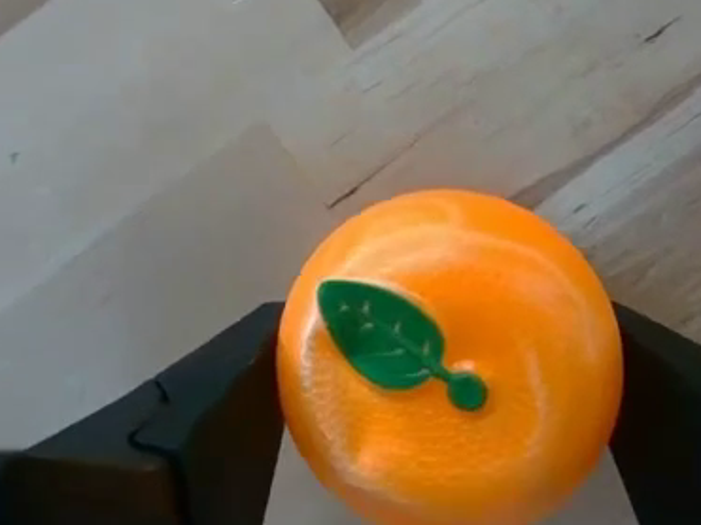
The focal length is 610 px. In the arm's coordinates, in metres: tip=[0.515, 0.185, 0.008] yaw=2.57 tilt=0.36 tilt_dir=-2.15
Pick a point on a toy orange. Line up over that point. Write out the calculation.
Toy orange: pixel (452, 346)
Going straight down, the gripper lands at: (452, 336)
Error right in the image ≈ -0.002 m
Error up in the image ≈ 0.003 m
Image right, in the arm's axes = (cos(yaw), sin(yaw)) = (cos(2.57), sin(2.57)) = (-0.841, 0.541)
Image up, in the arm's axes = (-sin(yaw), cos(yaw)) = (-0.541, -0.841)
Move = error right × image right + error up × image up = -0.002 × (-0.841, 0.541) + 0.003 × (-0.541, -0.841) = (0.000, -0.004) m
Goal = tip + move = (0.515, 0.185) + (0.000, -0.004) = (0.515, 0.181) m
Length of the move = √(0.000² + (-0.004)²) = 0.004 m
Lined up to begin with (within 0.02 m)? 0.004 < 0.02, so yes
